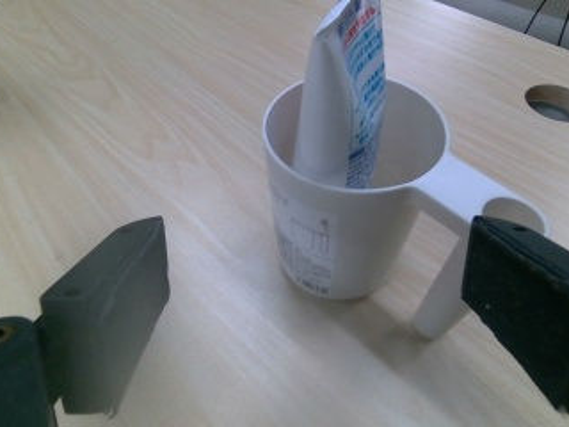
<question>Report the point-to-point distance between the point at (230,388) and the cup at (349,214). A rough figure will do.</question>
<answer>11 centimeters</answer>
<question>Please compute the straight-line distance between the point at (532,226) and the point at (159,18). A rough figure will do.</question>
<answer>43 centimeters</answer>
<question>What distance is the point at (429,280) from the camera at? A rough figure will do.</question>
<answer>22 centimeters</answer>
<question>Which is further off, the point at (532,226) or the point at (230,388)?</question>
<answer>the point at (230,388)</answer>
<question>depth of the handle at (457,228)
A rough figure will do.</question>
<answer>13 centimeters</answer>
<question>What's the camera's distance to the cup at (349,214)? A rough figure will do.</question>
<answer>15 centimeters</answer>
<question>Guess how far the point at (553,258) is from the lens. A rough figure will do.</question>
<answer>7 centimeters</answer>
